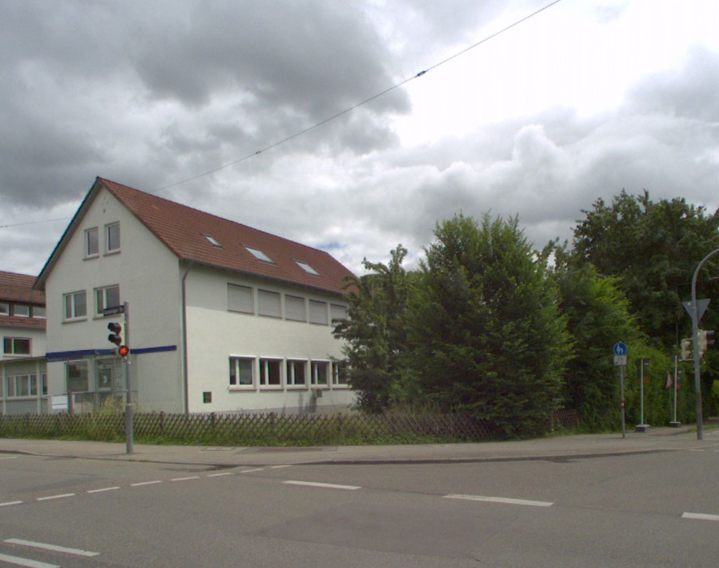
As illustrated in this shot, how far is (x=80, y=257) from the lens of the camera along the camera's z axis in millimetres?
28408

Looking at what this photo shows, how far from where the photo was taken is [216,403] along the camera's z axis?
83.8 feet

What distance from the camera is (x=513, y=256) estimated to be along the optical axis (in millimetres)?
18797

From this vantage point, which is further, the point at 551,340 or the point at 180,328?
the point at 180,328

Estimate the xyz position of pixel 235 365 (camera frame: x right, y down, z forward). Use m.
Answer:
(-5.55, 3.69, 27.10)

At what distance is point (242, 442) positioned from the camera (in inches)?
628

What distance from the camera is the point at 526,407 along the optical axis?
18189 mm

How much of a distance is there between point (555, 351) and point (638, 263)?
19.4 meters

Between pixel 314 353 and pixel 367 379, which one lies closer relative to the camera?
pixel 367 379

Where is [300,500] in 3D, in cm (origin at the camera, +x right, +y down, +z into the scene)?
(-80, 294, 793)

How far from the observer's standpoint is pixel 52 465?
13.1 metres

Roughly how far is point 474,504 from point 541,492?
1.28m

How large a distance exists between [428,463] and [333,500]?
4255mm

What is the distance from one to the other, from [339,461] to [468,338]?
732 cm

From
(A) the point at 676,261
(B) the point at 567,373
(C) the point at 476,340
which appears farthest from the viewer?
(A) the point at 676,261

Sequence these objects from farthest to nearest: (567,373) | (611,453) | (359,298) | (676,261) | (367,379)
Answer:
(676,261) > (359,298) > (367,379) > (567,373) > (611,453)

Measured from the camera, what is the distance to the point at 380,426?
641 inches

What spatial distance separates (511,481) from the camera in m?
8.92

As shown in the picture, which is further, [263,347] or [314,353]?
[314,353]

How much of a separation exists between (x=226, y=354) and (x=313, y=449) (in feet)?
41.2

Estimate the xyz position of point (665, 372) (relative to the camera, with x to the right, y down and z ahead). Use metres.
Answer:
(15.30, 4.32, 28.60)

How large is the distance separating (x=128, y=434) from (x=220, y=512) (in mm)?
11548

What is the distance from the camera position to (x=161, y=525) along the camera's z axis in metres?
6.78
